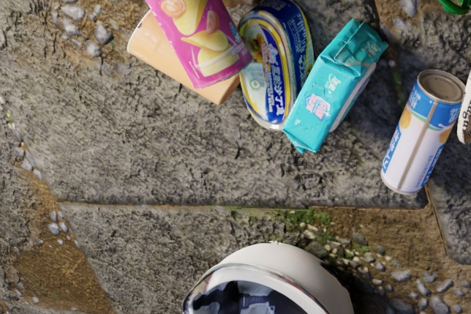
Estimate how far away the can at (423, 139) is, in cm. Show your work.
Endpoints: (449, 72), (397, 192)
Physical size ≈ 13.7 cm
Apparent size = √((449 − 397)² + (192 − 72)²) = 131 px
Focal length ≈ 670 px
Depth = focal length × physical size / apparent size = 670 × 13.7 / 131 = 70.1 cm
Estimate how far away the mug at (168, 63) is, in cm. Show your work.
Endpoints: (134, 28), (229, 96)
Physical size ≈ 13.5 cm
Apparent size = √((229 − 134)² + (96 − 28)²) = 117 px
Depth = focal length × physical size / apparent size = 670 × 13.5 / 117 = 77.3 cm
